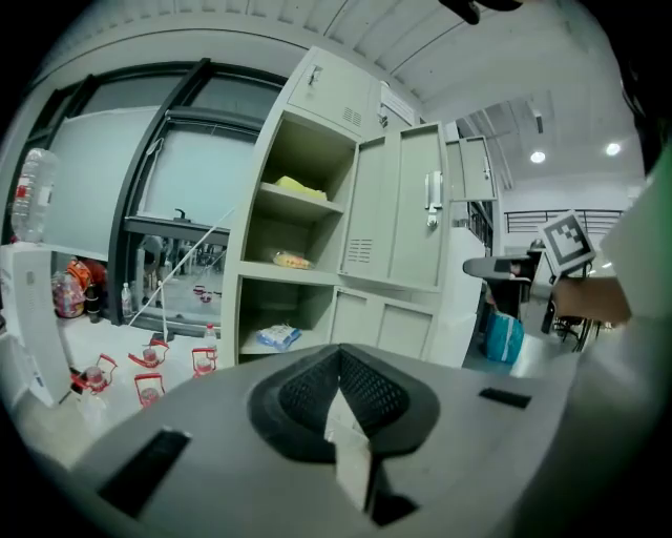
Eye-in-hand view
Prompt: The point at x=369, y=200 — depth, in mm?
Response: 396 mm

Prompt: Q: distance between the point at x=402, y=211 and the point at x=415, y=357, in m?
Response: 0.319 m

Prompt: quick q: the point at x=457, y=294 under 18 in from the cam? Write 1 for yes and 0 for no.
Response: 0

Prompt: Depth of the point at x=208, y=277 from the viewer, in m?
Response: 0.927 m

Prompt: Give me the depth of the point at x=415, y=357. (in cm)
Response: 28.4 cm

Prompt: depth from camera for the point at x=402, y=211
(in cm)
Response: 32.9 cm

